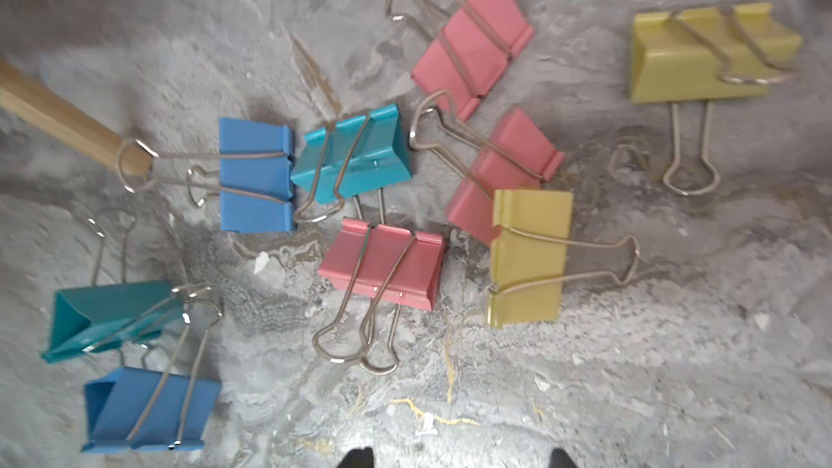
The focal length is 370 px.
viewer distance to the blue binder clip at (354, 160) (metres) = 0.166
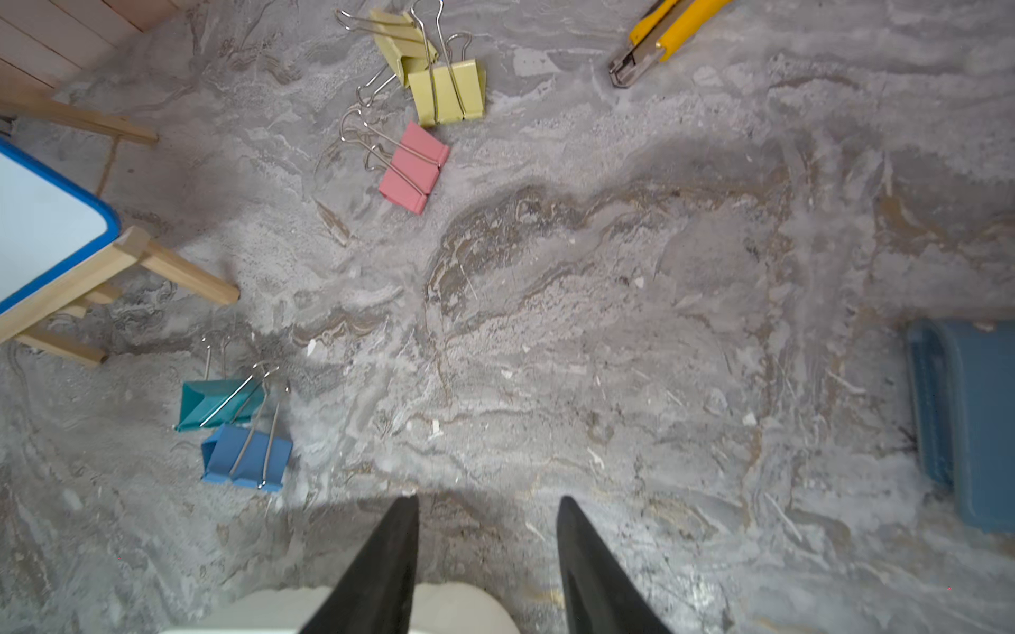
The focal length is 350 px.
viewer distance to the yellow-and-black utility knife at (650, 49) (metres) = 0.210
